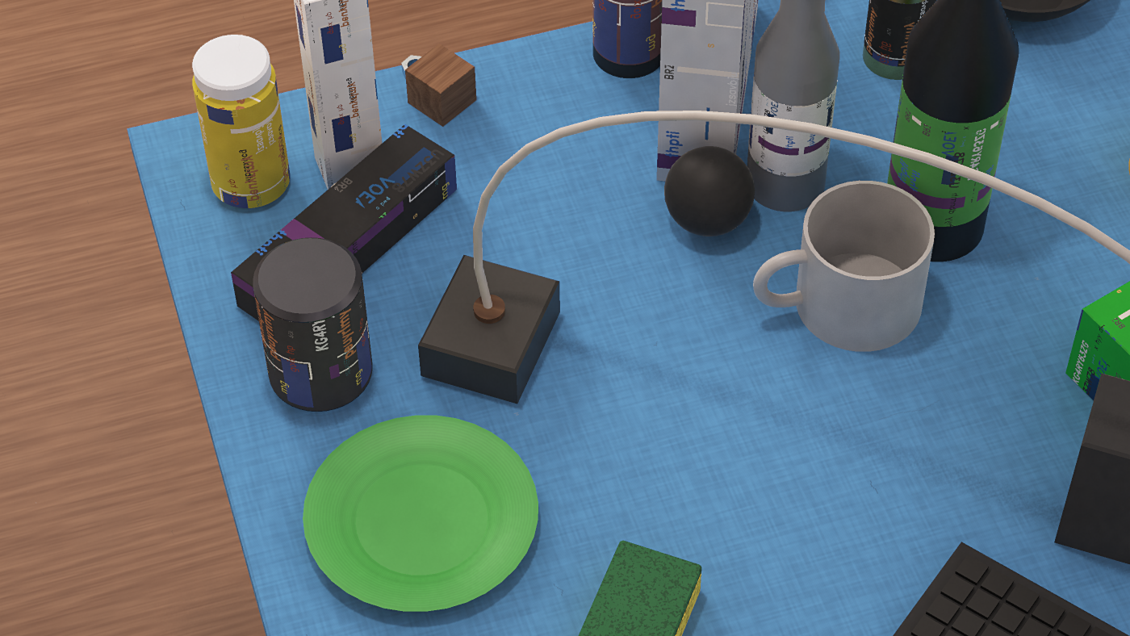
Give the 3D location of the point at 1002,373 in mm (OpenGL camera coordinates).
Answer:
(311, -39, -1714)

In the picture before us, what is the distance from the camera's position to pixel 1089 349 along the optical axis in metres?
1.67

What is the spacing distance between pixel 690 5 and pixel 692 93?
0.09 metres

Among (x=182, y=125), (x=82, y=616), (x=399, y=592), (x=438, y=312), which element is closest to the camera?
(x=399, y=592)

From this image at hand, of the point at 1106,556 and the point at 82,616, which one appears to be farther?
the point at 82,616

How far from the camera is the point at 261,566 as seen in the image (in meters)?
1.62

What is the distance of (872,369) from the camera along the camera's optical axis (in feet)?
5.63

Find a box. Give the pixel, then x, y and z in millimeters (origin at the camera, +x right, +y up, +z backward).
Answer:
(366,205), at (-145, 82, -1763)

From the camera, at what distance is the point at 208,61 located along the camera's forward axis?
1726 mm

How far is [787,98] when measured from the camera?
67.49 inches

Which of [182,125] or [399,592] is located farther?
[182,125]

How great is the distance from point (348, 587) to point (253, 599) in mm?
961

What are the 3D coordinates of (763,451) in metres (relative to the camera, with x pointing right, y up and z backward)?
(0.138, -0.093, -1.673)

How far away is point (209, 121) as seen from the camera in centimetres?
174.2

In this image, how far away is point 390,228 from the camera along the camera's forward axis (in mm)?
1773

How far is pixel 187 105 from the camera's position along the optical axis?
296.6cm

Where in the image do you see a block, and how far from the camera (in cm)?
[441, 85], 184.1 cm

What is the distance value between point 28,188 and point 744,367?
1.41m

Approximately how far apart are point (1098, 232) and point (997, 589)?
28.0cm
